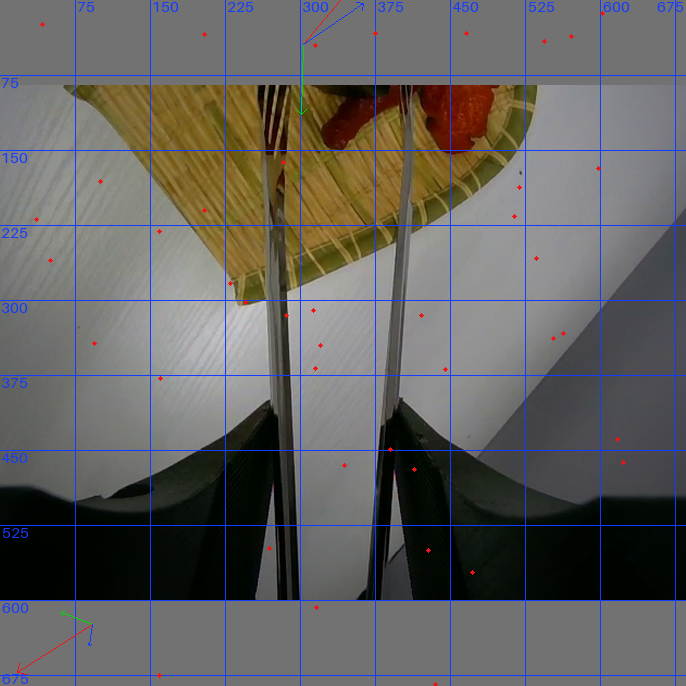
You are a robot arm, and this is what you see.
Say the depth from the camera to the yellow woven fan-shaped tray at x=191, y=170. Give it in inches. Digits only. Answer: 8
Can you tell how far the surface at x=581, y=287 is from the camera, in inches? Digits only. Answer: 14
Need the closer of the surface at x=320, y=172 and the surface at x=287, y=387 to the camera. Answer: surface at x=320, y=172
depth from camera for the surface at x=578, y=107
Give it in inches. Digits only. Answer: 11
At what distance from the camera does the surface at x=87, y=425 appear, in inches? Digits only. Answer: 11
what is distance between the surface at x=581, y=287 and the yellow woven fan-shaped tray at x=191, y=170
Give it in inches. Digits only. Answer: 12
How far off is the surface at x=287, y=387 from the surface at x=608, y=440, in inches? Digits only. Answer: 11
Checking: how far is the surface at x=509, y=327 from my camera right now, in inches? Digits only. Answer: 14
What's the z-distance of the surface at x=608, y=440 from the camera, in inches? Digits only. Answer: 14
